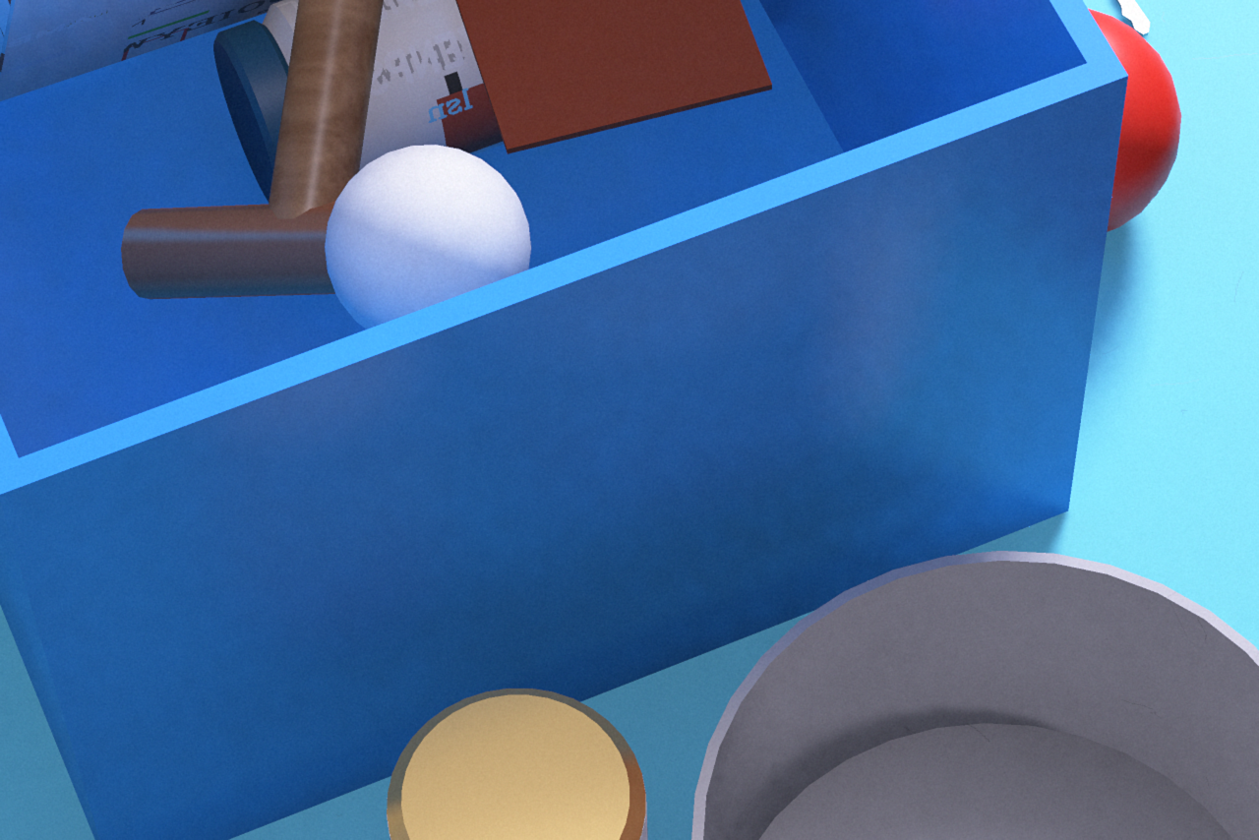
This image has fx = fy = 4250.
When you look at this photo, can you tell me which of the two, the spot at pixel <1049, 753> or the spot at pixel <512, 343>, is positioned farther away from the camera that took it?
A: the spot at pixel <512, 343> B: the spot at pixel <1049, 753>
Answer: B
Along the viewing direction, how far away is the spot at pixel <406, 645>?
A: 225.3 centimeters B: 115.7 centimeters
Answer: B
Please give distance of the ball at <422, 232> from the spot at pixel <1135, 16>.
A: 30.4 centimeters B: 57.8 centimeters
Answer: A
